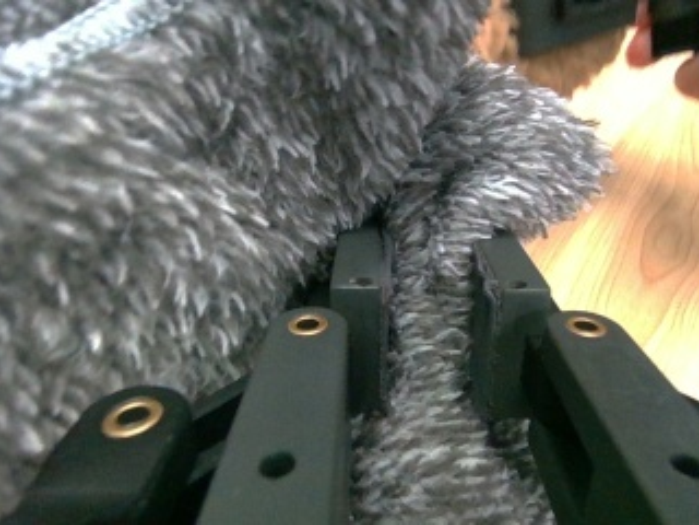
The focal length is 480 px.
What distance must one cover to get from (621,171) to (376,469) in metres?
0.222

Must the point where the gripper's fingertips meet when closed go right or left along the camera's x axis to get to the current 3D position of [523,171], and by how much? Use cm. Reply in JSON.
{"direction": "right", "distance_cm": 2.3}

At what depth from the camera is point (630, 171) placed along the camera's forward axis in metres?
0.239

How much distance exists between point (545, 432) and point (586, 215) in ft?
0.564

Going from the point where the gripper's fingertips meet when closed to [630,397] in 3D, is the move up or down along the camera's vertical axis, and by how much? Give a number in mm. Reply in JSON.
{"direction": "down", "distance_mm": 22}

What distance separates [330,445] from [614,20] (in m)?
0.136

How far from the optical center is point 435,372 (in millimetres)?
92

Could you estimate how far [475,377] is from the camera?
90mm

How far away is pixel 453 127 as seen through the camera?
10.3cm

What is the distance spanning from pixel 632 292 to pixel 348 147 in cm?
15.3

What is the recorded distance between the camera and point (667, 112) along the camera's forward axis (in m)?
0.276

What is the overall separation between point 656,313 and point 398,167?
153 mm

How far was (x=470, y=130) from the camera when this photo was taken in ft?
0.336

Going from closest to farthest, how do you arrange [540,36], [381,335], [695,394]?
1. [381,335]
2. [540,36]
3. [695,394]

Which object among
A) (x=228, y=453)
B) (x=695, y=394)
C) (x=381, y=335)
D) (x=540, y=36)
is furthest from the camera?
(x=695, y=394)

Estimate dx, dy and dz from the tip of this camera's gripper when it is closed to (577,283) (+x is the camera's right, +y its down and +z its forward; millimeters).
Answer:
(82, 13, 86)

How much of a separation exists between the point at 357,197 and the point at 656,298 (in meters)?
0.162

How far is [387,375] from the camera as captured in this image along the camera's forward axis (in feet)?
0.300

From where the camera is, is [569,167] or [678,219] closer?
[569,167]

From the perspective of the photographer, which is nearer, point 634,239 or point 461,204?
point 461,204

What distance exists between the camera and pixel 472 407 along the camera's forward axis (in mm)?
89

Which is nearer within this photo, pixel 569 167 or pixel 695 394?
pixel 569 167

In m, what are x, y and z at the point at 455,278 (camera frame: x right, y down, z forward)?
(0.022, 0.003, 0.096)

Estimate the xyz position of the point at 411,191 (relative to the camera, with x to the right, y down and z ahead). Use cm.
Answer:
(1.4, -1.5, 10.3)

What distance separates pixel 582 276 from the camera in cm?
19.5

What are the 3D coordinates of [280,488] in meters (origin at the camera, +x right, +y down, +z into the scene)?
(-0.007, 0.023, 0.049)

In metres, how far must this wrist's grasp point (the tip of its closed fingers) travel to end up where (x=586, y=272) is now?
0.126
